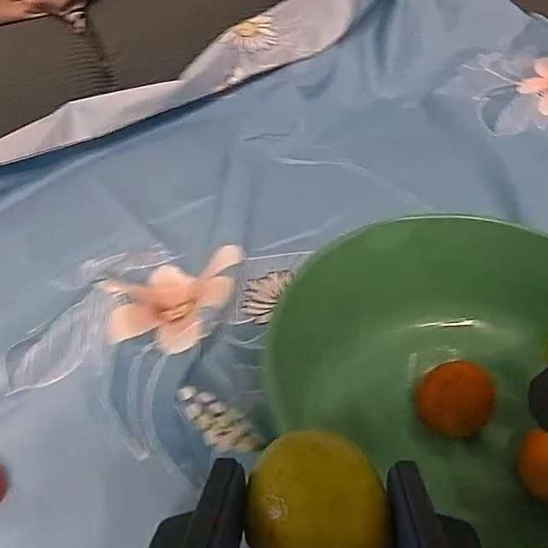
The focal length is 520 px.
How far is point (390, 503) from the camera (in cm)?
10.9
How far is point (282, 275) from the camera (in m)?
0.368
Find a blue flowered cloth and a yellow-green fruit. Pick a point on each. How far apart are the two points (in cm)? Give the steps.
Blue flowered cloth: pixel (59, 316), depth ≈ 30.2 cm
Yellow-green fruit: pixel (318, 526), depth ≈ 9.7 cm
Offset in the image plane ≈ 17.5 cm
Depth offset = 30.2 − 9.7 = 20.5 cm
Total distance = √(offset in the image plane² + depth offset²) = √(17.5² + 20.5²) = 27.0 cm
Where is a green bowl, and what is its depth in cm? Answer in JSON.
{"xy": [402, 298], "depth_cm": 30.7}
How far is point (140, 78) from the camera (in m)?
0.517
